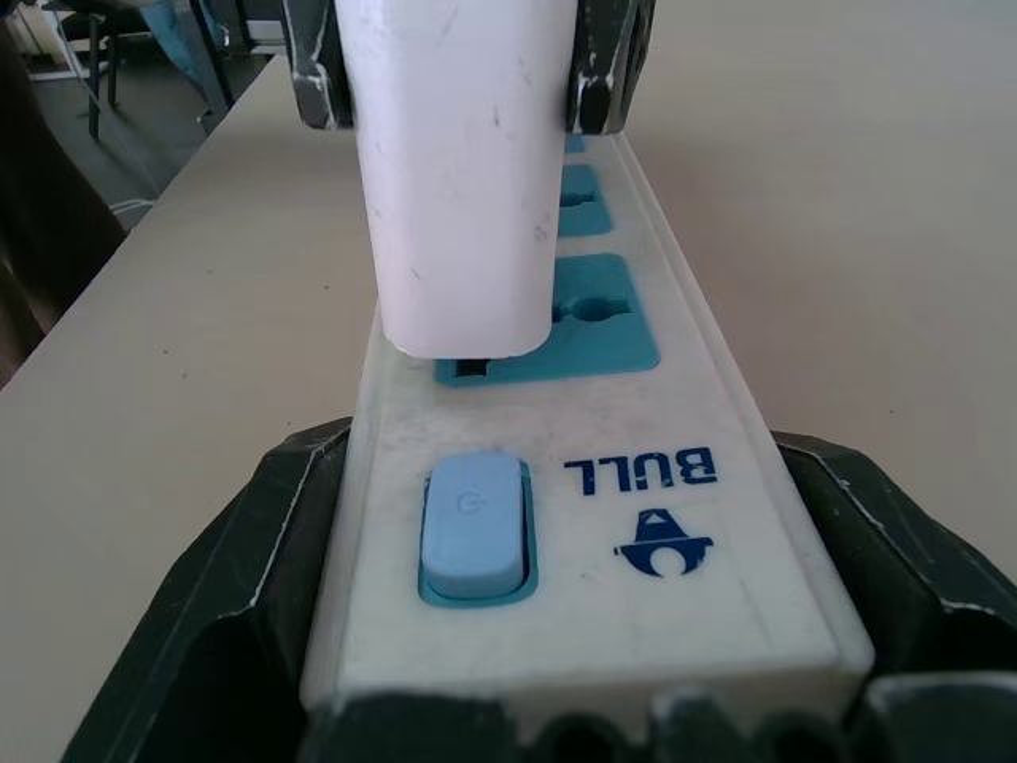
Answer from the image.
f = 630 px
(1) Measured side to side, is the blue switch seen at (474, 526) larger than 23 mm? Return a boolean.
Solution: False
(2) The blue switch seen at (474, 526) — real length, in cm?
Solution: ~1.7 cm
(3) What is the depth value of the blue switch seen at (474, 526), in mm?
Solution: ~68 mm
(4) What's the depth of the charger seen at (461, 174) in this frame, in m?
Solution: ~0.068 m
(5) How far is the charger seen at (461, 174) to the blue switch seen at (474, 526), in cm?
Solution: ~3.8 cm
